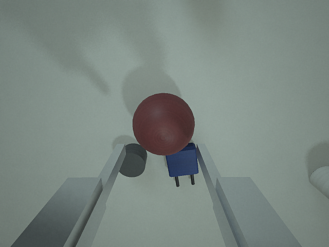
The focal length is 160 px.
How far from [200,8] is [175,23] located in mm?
25

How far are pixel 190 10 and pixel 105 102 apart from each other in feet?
0.386

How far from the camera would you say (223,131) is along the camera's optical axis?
18.4 centimetres

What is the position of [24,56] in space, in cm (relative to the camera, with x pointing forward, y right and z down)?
(15.7, -13.5, -6.4)

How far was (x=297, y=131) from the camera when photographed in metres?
0.183

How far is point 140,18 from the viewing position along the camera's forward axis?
0.144 metres

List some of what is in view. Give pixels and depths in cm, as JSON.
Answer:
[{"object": "charger", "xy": [183, 163], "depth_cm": 18.4}, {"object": "cylinder", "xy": [133, 160], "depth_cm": 17.4}, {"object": "ball", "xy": [163, 124], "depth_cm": 12.2}]

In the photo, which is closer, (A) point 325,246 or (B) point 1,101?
(B) point 1,101

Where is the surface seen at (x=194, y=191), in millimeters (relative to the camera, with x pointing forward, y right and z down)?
(216, 40, 90)

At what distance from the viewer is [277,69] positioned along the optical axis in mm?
159

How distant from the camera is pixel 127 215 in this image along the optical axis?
0.234m

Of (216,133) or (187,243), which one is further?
(187,243)

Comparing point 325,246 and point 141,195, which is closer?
point 141,195

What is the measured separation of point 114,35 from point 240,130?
0.162 meters

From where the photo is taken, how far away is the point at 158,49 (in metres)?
0.153

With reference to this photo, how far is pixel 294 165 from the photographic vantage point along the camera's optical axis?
0.657 ft

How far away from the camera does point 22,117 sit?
179mm

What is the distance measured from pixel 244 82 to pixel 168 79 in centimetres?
7.7
